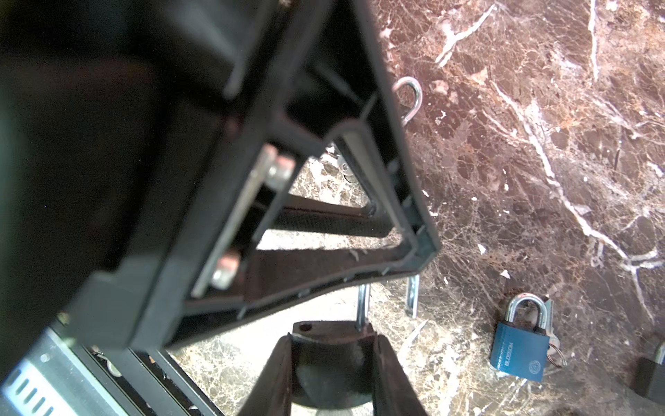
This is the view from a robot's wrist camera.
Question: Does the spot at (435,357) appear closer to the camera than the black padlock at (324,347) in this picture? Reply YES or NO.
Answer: NO

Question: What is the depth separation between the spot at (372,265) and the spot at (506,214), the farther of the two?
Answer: 13.1 cm

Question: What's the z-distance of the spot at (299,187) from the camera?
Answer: 20.9 cm

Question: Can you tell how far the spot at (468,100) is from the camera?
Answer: 20.6 cm

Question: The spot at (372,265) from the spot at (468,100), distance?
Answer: 20.5 cm

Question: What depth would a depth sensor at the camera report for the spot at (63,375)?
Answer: 21.1 cm

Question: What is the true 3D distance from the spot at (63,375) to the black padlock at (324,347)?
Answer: 28.7 cm

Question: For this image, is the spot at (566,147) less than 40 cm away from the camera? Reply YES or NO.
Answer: YES

